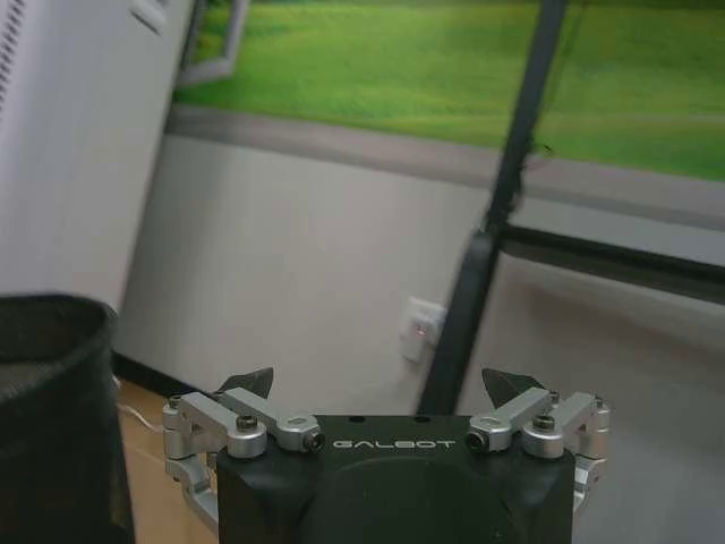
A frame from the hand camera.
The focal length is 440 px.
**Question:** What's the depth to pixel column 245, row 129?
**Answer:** 112.5 centimetres

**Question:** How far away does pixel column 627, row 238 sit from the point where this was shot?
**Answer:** 81.9 centimetres

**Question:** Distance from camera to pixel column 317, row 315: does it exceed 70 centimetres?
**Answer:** yes

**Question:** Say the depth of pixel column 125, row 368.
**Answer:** 121.7 centimetres

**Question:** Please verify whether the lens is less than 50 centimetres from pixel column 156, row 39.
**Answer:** no

